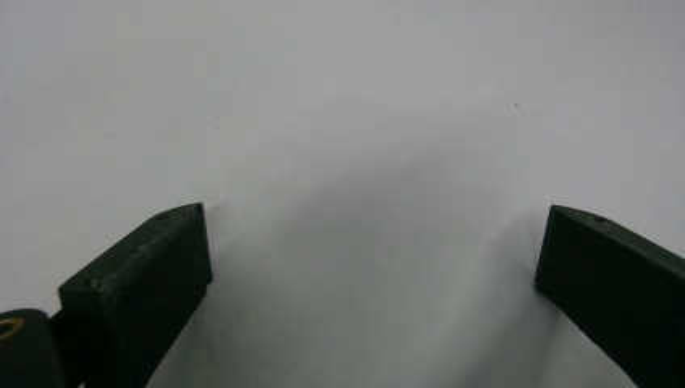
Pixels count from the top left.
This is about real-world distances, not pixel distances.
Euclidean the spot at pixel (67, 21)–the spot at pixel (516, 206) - 19.3 cm
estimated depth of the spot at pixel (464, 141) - 12.2 cm
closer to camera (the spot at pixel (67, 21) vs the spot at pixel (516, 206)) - the spot at pixel (516, 206)
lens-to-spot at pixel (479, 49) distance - 14.1 cm
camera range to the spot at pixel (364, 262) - 10.3 cm
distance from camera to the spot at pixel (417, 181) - 11.5 cm
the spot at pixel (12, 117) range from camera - 12.6 cm
